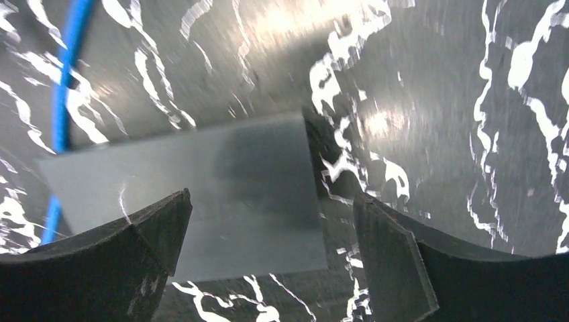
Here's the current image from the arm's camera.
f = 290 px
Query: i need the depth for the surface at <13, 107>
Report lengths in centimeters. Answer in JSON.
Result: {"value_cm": 18.5}
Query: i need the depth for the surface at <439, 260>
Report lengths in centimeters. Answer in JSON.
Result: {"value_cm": 6.8}
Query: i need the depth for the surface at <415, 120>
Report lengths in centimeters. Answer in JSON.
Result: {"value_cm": 17.3}
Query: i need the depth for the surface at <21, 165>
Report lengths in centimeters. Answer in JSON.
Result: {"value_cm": 20.0}
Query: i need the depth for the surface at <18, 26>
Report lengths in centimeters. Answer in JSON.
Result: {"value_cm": 16.8}
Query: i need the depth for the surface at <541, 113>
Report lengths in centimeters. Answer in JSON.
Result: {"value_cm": 16.7}
